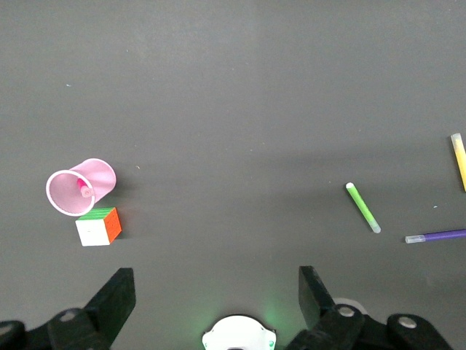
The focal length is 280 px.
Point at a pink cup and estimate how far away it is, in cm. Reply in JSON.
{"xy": [75, 189], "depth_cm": 54.1}
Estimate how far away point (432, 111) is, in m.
0.527
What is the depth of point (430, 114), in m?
0.529
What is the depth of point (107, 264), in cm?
67.8
